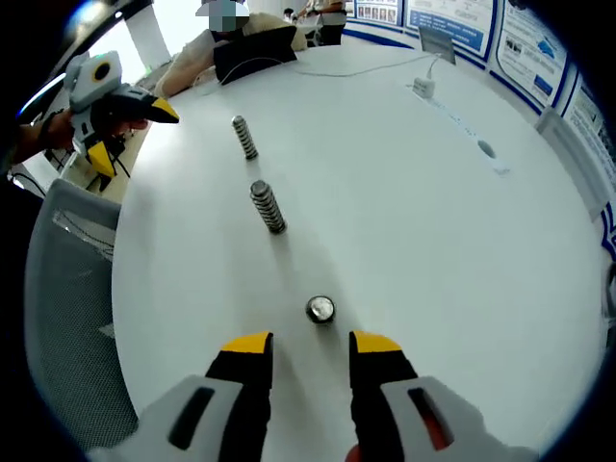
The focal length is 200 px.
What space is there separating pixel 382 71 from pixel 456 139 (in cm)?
28.0

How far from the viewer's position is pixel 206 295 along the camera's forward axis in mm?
155

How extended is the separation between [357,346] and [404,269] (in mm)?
87

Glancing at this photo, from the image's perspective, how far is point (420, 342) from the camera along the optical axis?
12.5cm

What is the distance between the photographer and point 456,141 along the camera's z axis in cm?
21.7

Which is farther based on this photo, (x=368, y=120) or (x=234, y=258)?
(x=368, y=120)

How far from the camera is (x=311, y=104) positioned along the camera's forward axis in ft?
0.877

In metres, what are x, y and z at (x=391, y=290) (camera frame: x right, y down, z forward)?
(0.062, 0.040, 0.146)

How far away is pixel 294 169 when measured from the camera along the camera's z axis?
205mm

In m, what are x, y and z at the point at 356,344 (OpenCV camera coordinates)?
(0.022, 0.053, 0.090)

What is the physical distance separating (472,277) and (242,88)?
0.520m

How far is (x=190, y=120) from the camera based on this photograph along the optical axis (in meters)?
0.303

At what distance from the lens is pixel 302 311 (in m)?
0.145

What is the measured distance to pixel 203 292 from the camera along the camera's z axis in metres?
0.156

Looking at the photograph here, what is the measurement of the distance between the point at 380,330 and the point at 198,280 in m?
0.159

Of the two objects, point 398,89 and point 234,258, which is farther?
point 398,89

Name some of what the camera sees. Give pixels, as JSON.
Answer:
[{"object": "shiny round cap", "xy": [320, 308]}]
